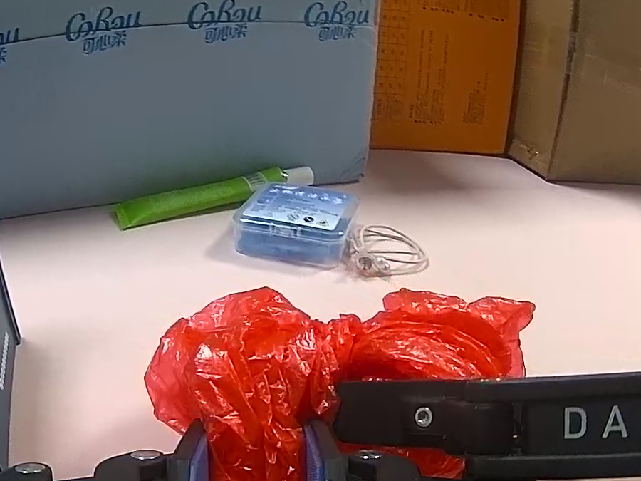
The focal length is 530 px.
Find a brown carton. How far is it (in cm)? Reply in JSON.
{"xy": [626, 58], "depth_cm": 41.5}
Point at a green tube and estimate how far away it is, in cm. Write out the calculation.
Pixel: (206, 197)
Edge pixels: (114, 220), (313, 173)
Size in the image = sqrt((313 - 114)**2 + (220 - 173)**2) = 204 px
Actual size ~ 16.0 cm
Distance = focal length * actual size / size in the image = 530 * 16.0 / 204 = 41.6 cm
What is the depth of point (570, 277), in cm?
32.6
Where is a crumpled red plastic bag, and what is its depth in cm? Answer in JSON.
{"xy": [263, 371], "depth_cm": 14.4}
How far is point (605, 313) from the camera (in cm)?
29.0
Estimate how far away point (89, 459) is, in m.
0.20
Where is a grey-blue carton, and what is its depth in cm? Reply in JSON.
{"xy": [163, 22], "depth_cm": 33.2}
